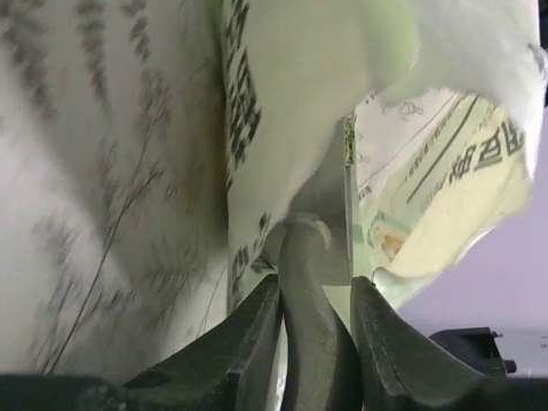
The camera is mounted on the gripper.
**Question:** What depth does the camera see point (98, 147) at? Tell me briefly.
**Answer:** The camera is separated from point (98, 147) by 0.102 metres.

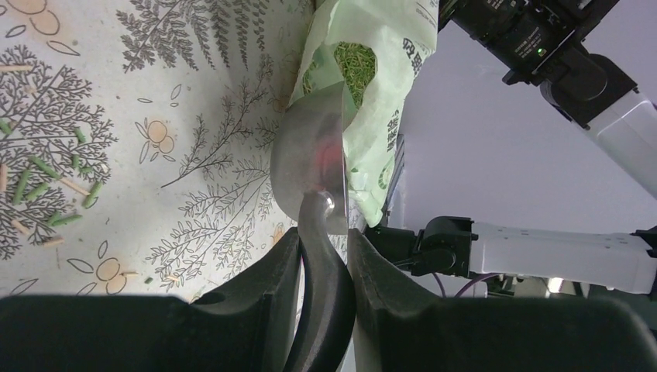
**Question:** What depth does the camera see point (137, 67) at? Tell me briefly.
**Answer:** The camera is separated from point (137, 67) by 0.135 metres.

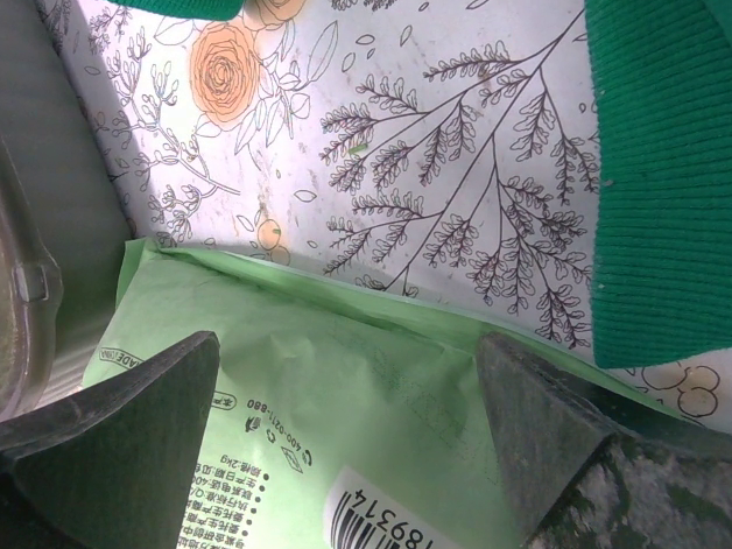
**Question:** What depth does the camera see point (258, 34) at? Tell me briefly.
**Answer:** The camera is separated from point (258, 34) by 0.179 metres.

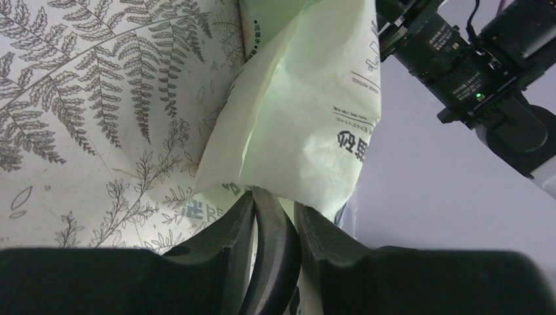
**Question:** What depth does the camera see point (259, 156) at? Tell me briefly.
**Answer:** The camera is separated from point (259, 156) by 0.136 metres.

